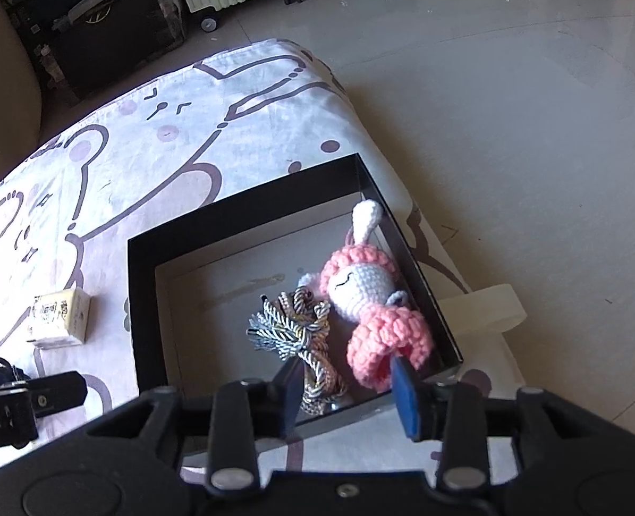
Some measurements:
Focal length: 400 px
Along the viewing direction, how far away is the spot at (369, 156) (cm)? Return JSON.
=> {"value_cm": 40.0}
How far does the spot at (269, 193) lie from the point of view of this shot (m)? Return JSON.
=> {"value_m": 0.306}
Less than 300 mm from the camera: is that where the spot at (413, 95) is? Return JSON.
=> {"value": false}
